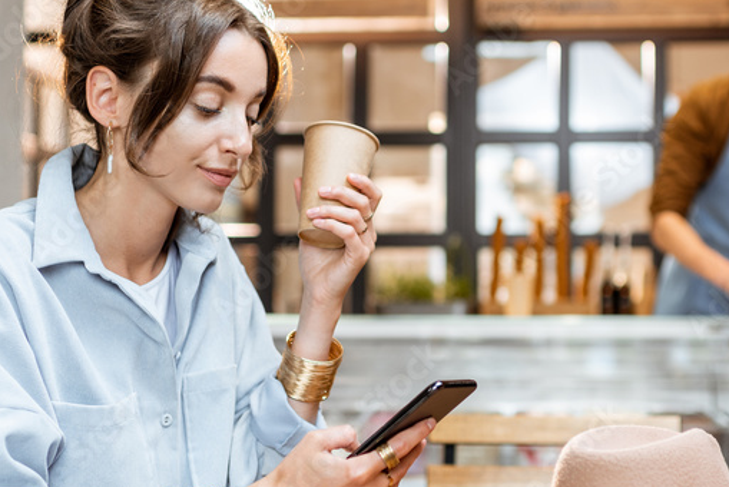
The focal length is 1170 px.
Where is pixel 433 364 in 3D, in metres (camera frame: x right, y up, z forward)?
(0.15, -0.25, 2.45)

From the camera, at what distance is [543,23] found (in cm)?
457

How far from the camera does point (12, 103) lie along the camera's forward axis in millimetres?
2782

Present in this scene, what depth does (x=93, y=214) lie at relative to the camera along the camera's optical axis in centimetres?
144

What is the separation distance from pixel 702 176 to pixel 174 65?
2121 mm

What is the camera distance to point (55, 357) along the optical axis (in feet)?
4.30

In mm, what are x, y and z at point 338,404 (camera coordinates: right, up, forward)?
(-54, -345, 2506)

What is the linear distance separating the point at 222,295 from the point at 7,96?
1446mm

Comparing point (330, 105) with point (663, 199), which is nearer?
point (663, 199)

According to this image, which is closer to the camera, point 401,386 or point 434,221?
point 401,386

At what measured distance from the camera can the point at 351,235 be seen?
1393 mm

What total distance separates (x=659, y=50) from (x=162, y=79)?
3590 millimetres

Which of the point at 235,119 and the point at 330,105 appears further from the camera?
the point at 330,105

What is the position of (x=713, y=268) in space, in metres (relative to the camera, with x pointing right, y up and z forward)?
(0.82, -0.06, 2.68)

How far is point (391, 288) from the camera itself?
156 inches

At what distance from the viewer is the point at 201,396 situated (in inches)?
57.5

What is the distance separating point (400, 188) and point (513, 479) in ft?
9.05

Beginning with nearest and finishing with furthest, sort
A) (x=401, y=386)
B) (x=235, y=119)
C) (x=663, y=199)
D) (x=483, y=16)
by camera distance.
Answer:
(x=235, y=119) → (x=401, y=386) → (x=663, y=199) → (x=483, y=16)

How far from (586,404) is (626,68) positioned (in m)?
2.57

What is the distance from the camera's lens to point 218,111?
1370 mm

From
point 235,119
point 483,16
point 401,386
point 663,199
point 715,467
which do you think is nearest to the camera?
point 715,467

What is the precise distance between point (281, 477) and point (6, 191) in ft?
5.98

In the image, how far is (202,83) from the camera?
1356mm
